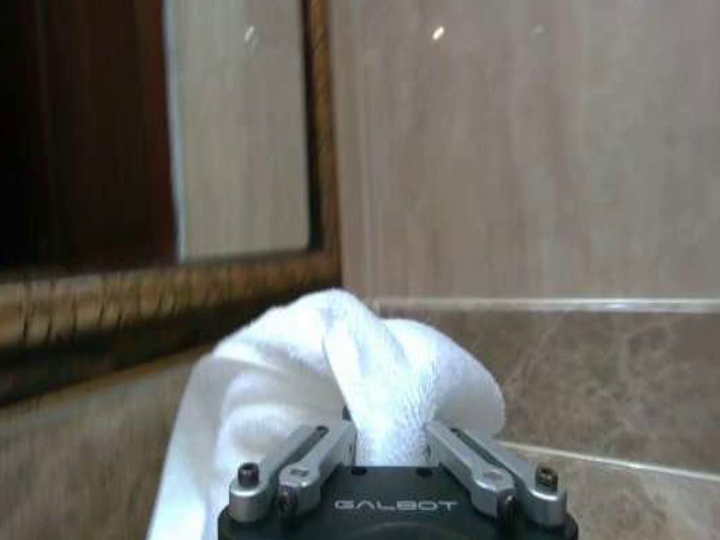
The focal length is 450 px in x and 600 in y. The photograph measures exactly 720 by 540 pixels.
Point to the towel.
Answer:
[340, 353]

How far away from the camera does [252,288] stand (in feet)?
1.056

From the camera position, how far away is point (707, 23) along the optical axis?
0.367 metres

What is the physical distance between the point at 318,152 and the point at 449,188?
14.0cm

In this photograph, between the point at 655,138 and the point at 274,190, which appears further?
the point at 274,190

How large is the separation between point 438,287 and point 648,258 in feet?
0.616

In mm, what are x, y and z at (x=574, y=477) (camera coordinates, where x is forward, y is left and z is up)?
(370, -179, -129)

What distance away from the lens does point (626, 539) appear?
288 millimetres

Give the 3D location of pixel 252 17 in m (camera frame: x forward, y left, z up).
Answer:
(0.597, 0.144, 0.256)

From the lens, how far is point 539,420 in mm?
411

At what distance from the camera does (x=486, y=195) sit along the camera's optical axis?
1.478ft

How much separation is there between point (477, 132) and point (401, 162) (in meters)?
0.085

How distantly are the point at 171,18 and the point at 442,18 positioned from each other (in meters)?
0.425

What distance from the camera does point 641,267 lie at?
384mm

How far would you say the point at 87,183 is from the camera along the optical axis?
1.884ft

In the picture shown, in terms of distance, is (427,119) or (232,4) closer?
(427,119)

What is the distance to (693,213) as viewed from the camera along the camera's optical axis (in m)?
0.369

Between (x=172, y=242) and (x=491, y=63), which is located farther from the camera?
(x=172, y=242)
